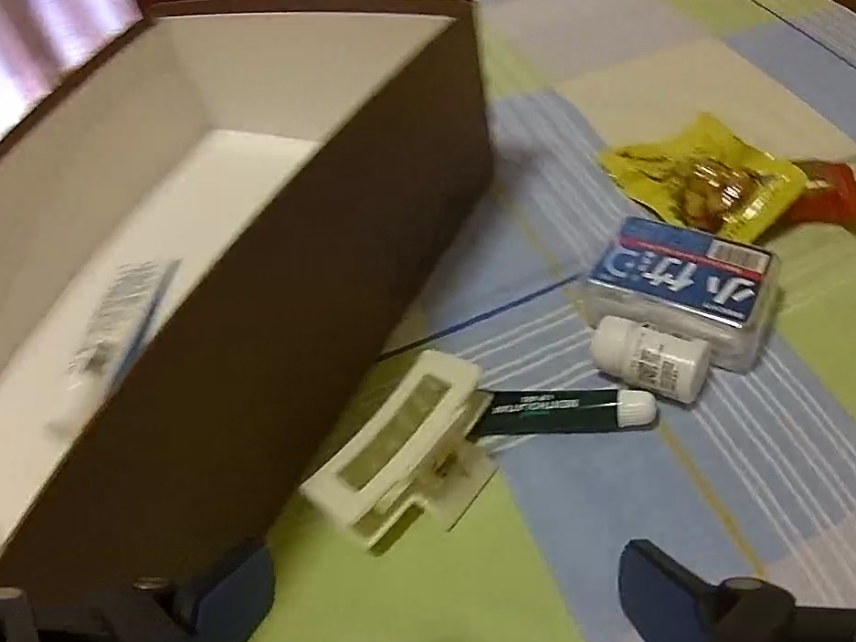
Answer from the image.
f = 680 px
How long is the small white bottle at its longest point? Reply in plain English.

The estimate for the length of the small white bottle is 0.050 metres.

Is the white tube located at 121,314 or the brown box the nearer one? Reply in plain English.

Weighing the white tube located at 121,314 against the brown box for camera distance, the nearer is the brown box.

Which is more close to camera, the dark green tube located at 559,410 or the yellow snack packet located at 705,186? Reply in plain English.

The nearer to the camera, of the dark green tube located at 559,410 and the yellow snack packet located at 705,186, is the dark green tube.

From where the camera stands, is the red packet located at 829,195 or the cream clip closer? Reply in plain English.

In this photo, of the red packet located at 829,195 and the cream clip, the one closer to the camera is the cream clip.

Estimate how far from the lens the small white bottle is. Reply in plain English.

The depth of the small white bottle is 0.263 metres.

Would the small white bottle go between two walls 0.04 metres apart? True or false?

True

